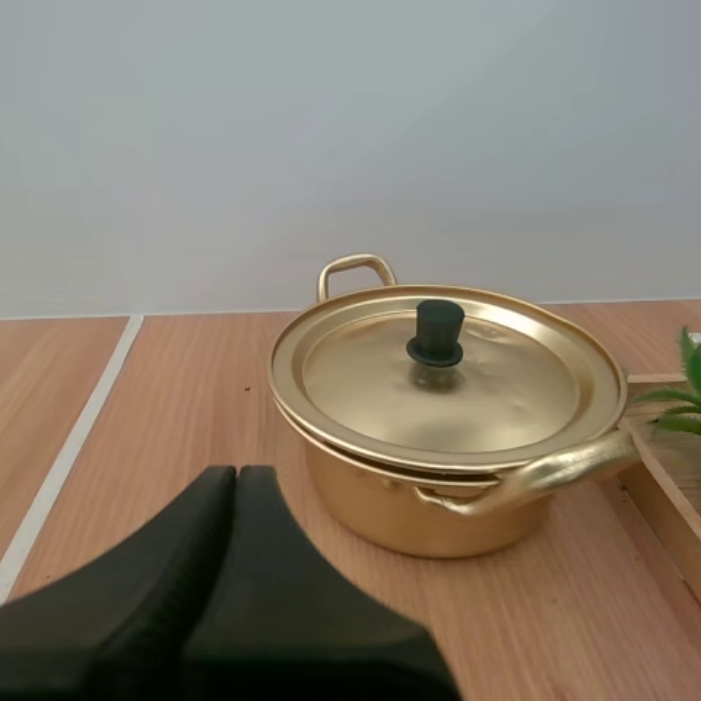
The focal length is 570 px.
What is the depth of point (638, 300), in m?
0.49
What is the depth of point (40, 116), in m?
0.41
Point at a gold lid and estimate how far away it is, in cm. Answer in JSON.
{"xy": [535, 387], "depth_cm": 26.3}
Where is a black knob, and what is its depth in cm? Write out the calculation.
Location: (434, 346)
Edges: (434, 367), (437, 300)
Span in the image = √((437 - 434)² + (367 - 300)²) = 67 px
Real span ≈ 3.2 cm
Depth = focal length · real span / span in the image = 570 · 3.2 / 67 = 27.2 cm
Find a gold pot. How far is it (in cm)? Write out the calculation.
Location: (444, 408)
Edges: (269, 367), (611, 472)
Span in the image = √((611 - 269)² + (472 - 367)²) = 358 px
Real span ≈ 15.5 cm
Depth = focal length · real span / span in the image = 570 · 15.5 / 358 = 24.7 cm
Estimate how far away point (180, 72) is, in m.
0.40
